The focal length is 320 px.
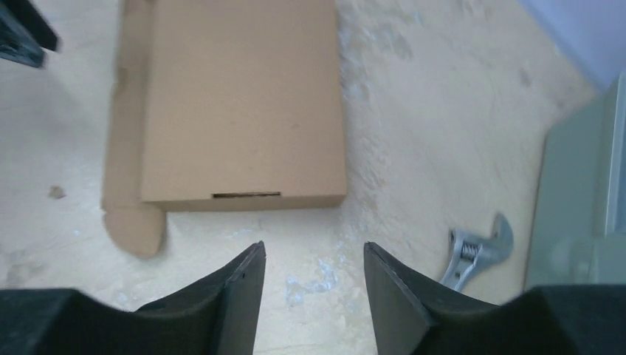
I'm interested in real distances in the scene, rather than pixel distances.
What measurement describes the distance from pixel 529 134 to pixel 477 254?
0.556 feet

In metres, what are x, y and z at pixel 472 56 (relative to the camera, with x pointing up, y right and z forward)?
(0.160, 0.195, 0.405)

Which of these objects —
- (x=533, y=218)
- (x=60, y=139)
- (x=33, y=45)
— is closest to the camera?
(x=33, y=45)

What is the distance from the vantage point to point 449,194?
362 mm

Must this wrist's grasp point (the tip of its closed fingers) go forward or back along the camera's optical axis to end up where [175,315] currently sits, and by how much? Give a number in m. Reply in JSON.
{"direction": "back", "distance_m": 0.092}

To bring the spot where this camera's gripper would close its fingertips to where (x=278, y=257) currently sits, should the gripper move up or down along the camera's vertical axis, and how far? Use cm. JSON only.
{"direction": "down", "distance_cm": 5.2}

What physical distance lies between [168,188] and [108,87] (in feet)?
0.568

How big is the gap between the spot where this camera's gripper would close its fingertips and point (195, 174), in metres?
0.173

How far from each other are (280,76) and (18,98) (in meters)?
0.293

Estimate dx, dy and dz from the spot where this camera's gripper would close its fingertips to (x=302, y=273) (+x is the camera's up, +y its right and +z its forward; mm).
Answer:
(-68, -15, 182)

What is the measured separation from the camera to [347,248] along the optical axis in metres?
0.340

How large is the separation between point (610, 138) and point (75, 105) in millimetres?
531

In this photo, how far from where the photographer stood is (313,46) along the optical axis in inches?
12.51

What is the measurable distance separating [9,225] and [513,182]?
54.1cm

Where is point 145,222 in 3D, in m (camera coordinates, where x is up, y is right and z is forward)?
(-0.042, -0.178, 0.326)

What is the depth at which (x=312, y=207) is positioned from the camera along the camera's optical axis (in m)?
0.337

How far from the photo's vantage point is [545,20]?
0.429m

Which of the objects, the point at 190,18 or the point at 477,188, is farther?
the point at 477,188

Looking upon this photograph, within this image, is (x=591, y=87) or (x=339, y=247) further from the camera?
(x=591, y=87)

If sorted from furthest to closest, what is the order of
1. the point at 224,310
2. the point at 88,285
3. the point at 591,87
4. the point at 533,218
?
the point at 591,87, the point at 533,218, the point at 88,285, the point at 224,310

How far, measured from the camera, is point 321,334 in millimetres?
319

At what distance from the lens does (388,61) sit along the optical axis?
393mm

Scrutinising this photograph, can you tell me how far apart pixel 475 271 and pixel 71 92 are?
1.575 ft

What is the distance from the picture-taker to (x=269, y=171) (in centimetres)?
28.7

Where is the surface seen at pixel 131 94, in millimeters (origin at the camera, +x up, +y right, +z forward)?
(95, -204, 344)

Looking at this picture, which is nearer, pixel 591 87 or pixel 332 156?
pixel 332 156

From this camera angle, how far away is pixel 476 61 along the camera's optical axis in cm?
40.4
